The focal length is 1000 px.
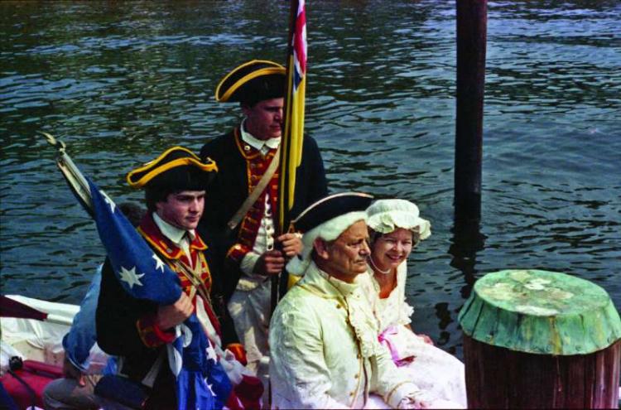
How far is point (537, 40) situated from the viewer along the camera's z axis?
76.6ft

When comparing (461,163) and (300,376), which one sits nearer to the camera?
(300,376)

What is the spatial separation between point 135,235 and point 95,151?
11300 millimetres

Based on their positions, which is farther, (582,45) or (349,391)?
(582,45)

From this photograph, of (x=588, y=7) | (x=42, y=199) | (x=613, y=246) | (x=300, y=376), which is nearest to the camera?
(x=300, y=376)

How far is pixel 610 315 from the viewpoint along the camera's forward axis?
4.41 m

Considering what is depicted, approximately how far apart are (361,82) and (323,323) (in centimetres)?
1543

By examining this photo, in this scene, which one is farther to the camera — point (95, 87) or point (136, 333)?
point (95, 87)

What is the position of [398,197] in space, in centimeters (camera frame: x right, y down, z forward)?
(118, -10, 1341)

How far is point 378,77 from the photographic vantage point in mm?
20422

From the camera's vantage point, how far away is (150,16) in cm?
2998

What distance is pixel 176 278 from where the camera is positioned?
5.14 meters

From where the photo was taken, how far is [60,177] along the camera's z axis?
1483 cm

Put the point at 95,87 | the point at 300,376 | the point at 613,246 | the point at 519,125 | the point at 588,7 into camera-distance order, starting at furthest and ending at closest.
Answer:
the point at 588,7 → the point at 95,87 → the point at 519,125 → the point at 613,246 → the point at 300,376

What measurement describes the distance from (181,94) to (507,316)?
52.6 ft

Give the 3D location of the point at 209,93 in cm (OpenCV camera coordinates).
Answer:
(-198, -220, 1970)

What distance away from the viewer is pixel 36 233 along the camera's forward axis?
41.7 feet

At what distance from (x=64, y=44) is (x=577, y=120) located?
14.0 m

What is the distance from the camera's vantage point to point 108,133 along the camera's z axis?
17016mm

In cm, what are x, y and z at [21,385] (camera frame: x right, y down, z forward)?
(-197, 123, 680)

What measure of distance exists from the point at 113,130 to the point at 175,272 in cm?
1214

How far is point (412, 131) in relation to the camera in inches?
652

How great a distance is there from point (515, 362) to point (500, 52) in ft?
60.8
